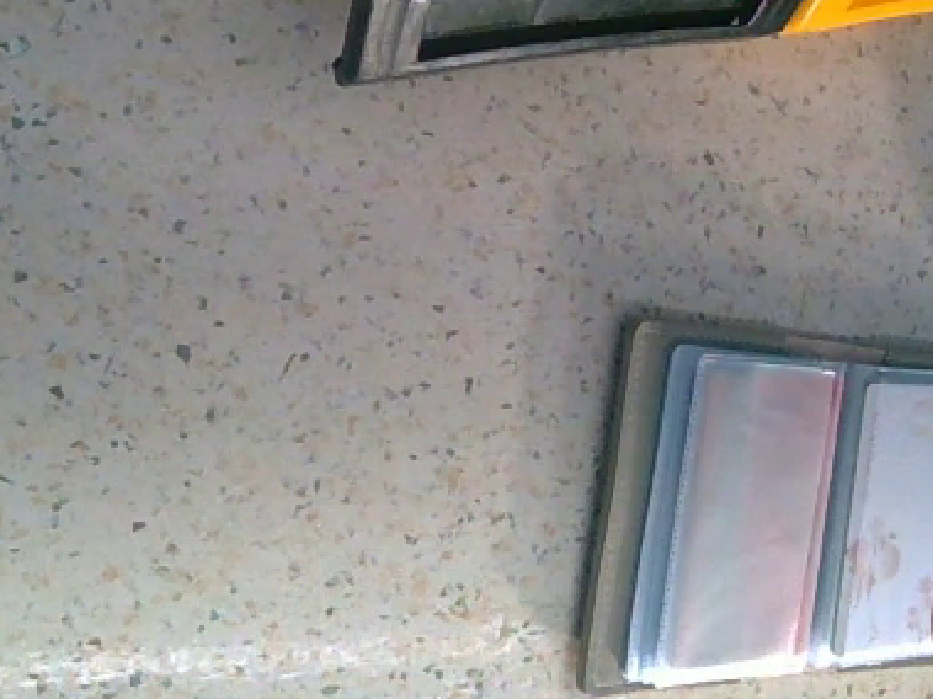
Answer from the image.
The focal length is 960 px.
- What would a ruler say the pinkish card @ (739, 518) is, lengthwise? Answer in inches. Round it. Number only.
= 4
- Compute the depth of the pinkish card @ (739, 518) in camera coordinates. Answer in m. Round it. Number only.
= 0.27
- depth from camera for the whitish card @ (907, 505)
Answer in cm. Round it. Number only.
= 30
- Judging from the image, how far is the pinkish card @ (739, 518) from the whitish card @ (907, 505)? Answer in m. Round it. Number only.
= 0.07
